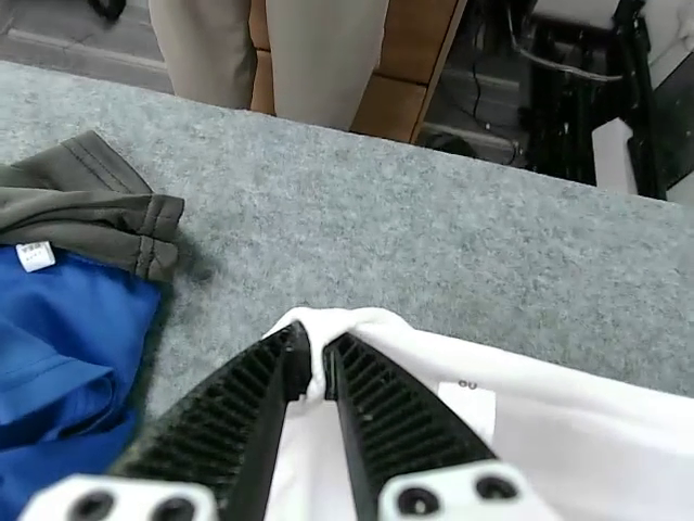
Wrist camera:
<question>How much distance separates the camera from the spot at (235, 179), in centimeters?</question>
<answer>About 32 cm.</answer>
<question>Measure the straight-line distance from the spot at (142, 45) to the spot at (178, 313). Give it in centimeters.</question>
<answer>About 119 cm.</answer>
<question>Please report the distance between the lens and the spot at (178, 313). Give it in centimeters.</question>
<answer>About 28 cm.</answer>
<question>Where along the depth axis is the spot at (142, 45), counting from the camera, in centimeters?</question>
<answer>About 125 cm.</answer>
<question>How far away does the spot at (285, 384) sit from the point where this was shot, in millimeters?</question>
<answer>About 117 mm.</answer>
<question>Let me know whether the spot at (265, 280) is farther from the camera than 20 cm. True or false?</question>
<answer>True.</answer>
